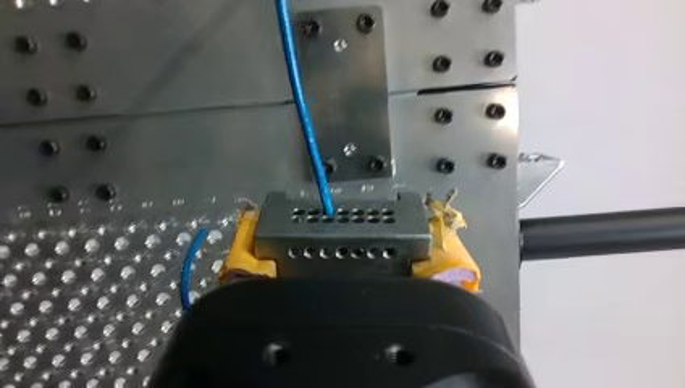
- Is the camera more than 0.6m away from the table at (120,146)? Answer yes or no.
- no
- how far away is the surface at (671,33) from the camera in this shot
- I'd estimate 0.317m.
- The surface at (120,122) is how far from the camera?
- Roughly 0.300m from the viewpoint.
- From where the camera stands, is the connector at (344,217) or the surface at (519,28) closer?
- Pretty sure it's the connector at (344,217).
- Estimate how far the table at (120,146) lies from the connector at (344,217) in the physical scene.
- Roughly 0.228m in a straight line.
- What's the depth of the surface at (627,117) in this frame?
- Looks like 0.333m.
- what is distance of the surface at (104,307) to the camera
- I'd say 0.328m.
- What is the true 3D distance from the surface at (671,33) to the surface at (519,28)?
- Close to 0.101m.
